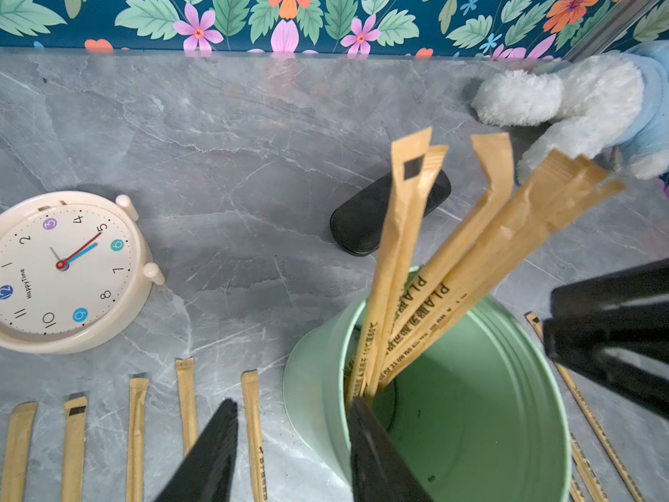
The actual distance between the black oblong case at (370, 212) and the cream round clock at (57, 269) is close to 281 millimeters.
Comparing the black oblong case at (370, 212) and the cream round clock at (57, 269), the more distant object is the black oblong case.
Taking depth into account, the point at (140, 335) and the point at (24, 247) are 113 millimeters apart.
Comparing the point at (24, 247) with the point at (152, 59), the object at greater depth is the point at (152, 59).
Measured point to point, the point at (113, 42) and the point at (223, 427) are 475 millimeters apart.
For the point at (223, 427) versus the point at (563, 469), the deeper object is the point at (563, 469).
Relative to the camera, the point at (328, 154) sits at a depth of 358 millimeters.
The estimated distance from the point at (328, 154) to the point at (563, 469) is 321 millimeters.
